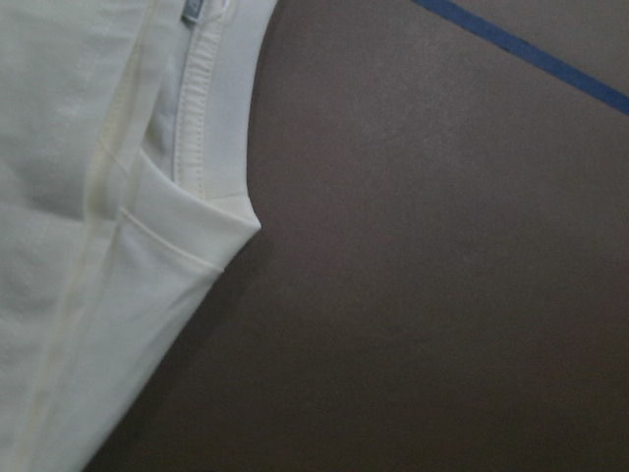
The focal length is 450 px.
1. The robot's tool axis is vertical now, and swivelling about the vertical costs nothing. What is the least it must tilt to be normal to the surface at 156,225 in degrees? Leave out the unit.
2
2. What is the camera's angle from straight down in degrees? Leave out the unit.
16
